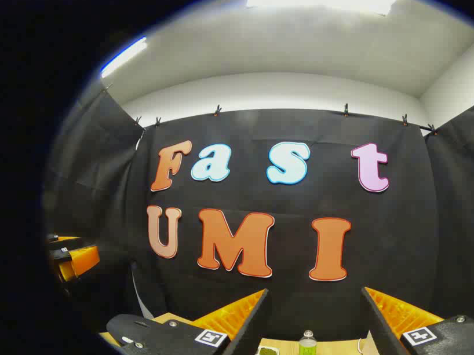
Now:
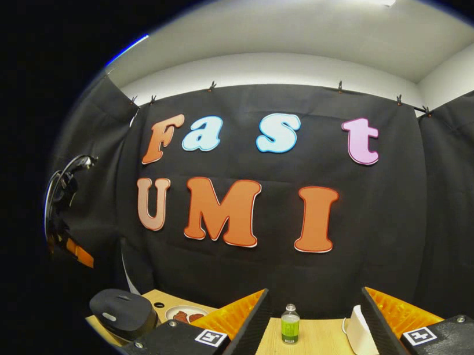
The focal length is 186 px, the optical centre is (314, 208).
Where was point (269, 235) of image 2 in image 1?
[284, 266]
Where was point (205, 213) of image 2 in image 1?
[219, 245]
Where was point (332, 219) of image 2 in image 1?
[345, 248]
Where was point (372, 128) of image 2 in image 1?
[381, 154]
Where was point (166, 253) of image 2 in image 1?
[178, 280]
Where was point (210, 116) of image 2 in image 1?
[218, 143]
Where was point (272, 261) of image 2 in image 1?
[286, 290]
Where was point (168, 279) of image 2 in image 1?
[181, 303]
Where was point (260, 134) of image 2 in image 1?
[270, 164]
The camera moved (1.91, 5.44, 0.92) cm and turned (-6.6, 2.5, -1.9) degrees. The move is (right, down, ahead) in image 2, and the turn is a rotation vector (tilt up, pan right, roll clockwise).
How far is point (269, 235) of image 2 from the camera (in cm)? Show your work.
Same point in image 1: (284, 266)
Lens distortion: too large to triangulate
Depth ~ 73.8 cm
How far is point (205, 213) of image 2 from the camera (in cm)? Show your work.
Same point in image 1: (219, 245)
Lens distortion: too large to triangulate
Depth ~ 70.5 cm
